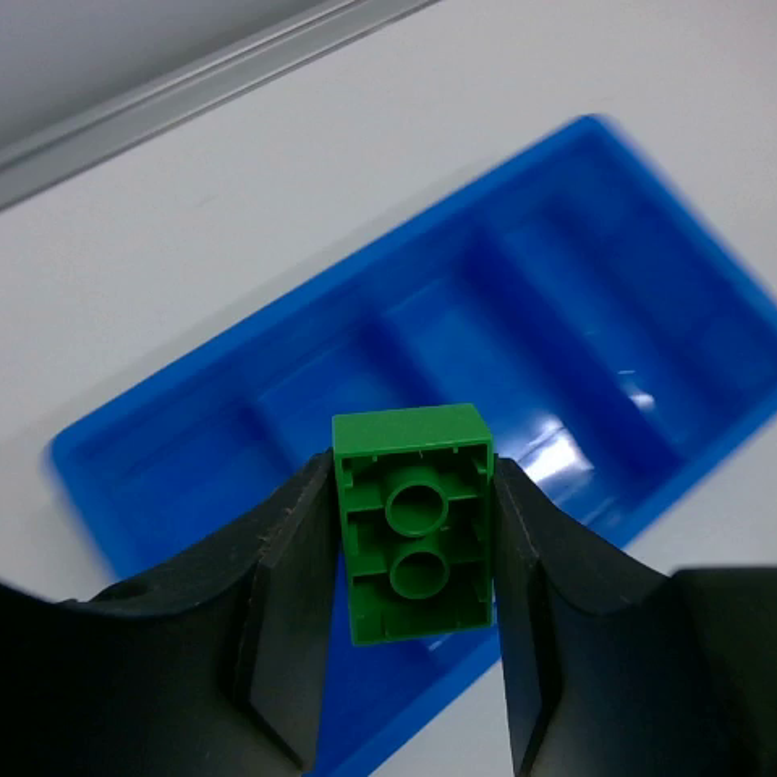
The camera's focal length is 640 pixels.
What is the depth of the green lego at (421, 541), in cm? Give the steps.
Real size ≈ 4.9 cm
Edge pixels: (409, 410), (431, 634)
Size in the image = √((431 - 409)² + (634 - 410)²) = 225 px
Depth = focal length · real size / size in the image = 640 · 4.9 / 225 = 13.9 cm
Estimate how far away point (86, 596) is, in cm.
34.0
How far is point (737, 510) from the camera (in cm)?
40.0
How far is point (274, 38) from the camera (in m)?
0.469
